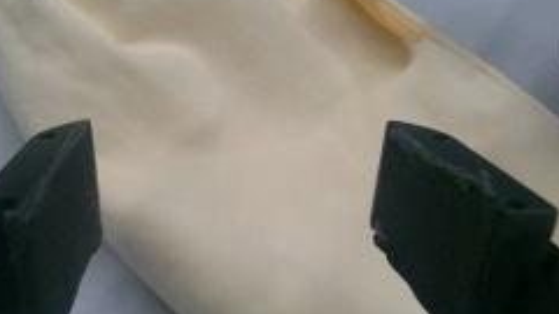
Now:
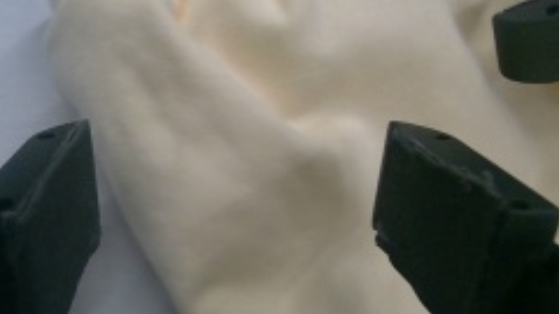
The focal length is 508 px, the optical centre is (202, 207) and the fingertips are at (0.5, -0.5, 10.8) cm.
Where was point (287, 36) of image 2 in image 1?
out of view
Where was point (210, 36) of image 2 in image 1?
out of view
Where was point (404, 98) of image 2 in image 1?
[213, 31]
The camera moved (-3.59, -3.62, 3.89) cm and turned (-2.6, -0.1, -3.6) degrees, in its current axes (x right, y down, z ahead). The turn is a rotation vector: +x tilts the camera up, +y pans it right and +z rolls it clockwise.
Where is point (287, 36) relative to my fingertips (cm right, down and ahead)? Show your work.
Match in image 1: out of view, so can't triangulate
Estimated depth ~ 9.3 cm
Right of the camera = (x - centre x) * depth / focal length = (287 - 202) * 9.3 / 508 = 1.6 cm
Down from the camera = (y - centre y) * depth / focal length = (36 - 207) * 9.3 / 508 = -3.1 cm
Offset = (right, down, depth) - fingertips = (1.6, -3.1, 9.3) - (0.5, -0.5, 10.8) = (1.1, -2.6, -1.5) cm
Is that point where the fingertips would close? no
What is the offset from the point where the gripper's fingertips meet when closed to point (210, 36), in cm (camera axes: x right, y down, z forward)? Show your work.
Match in image 1: out of view, so can't triangulate
Estimated depth ~ 9.4 cm
Right of the camera = (x - centre x) * depth / focal length = (210 - 202) * 9.4 / 508 = 0.1 cm
Down from the camera = (y - centre y) * depth / focal length = (36 - 207) * 9.4 / 508 = -3.2 cm
Offset = (right, down, depth) - fingertips = (0.1, -3.2, 9.4) - (0.5, -0.5, 10.8) = (-0.4, -2.7, -1.4) cm
Is that point where the fingertips would close? no
